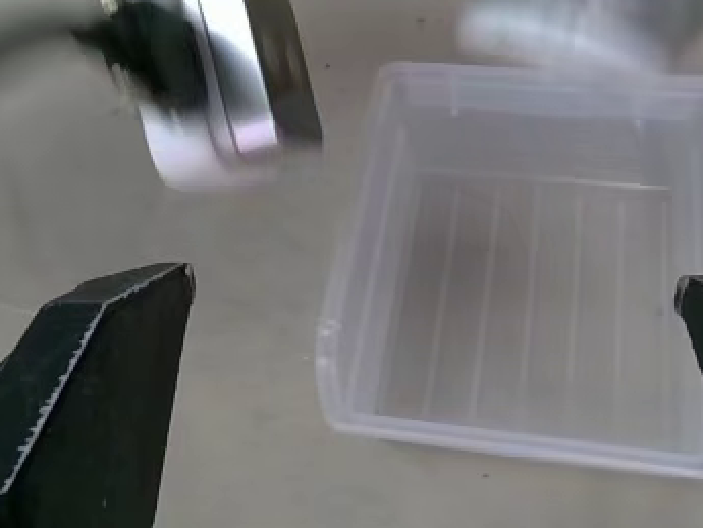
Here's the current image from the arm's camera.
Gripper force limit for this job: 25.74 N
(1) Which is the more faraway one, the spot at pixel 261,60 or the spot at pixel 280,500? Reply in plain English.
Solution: Comparing the spot at pixel 261,60 with the spot at pixel 280,500, the object at greater depth is the spot at pixel 280,500.
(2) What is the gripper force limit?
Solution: 25.74 N
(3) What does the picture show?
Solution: A clear plastic container sits on a pale surface between dark gripper fingers, with a blurred shiny metallic object at the upper left.
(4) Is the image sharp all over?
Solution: No, the objects along the top are blurred.
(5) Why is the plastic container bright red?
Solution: It isn't red; it is clear and colourless.
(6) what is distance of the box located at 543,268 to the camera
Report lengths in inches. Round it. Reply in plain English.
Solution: The camera is separated from the box located at 543,268 by 10 inches.
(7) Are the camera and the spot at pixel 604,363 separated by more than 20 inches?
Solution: no
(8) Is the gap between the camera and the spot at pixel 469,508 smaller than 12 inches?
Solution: yes
